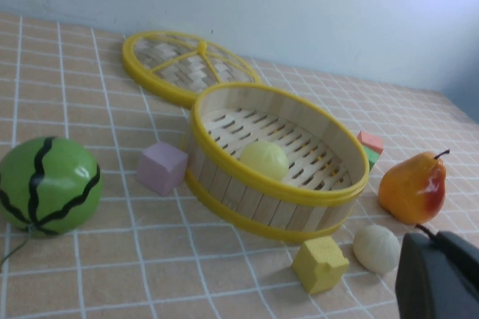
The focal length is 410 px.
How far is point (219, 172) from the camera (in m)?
0.402
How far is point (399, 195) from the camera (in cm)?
50.7
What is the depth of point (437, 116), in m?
0.969
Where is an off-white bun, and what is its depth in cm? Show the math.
Location: (377, 245)
Edges: (361, 264), (392, 233)
Size in pixels = √((392 - 361)² + (264 - 233)²) = 44 px
Actual size ≈ 4.6 cm
Depth = focal length × actual size / size in pixels = 410 × 4.6 / 44 = 42.9 cm
